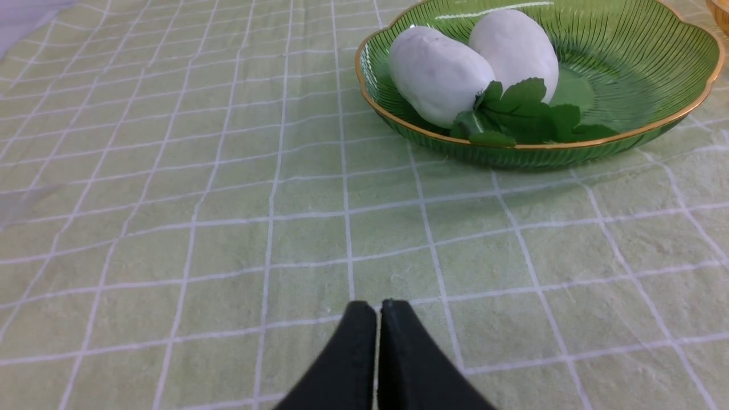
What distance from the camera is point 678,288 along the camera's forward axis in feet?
0.83

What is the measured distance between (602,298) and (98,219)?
31.4cm

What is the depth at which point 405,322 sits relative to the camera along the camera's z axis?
0.337 ft

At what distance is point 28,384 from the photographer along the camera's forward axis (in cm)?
25.8

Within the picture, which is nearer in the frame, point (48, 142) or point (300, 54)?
point (48, 142)

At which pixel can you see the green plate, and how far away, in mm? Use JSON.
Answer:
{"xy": [655, 62], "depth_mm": 383}

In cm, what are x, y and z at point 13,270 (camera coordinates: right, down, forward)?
(-22.1, 3.7, 32.3)

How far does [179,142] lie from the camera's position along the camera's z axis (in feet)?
1.35

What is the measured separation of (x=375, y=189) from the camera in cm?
33.6

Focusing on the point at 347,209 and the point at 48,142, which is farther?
the point at 48,142

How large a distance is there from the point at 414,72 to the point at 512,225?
12.3cm

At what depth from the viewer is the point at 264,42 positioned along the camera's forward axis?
53.1 centimetres

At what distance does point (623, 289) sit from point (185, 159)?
308 millimetres

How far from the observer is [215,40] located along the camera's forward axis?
0.55m

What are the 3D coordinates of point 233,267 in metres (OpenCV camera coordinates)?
(-0.078, 0.033, 0.299)

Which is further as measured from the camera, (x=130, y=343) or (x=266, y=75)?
(x=266, y=75)

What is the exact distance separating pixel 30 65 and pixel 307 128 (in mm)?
363

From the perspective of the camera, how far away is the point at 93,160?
1.338ft
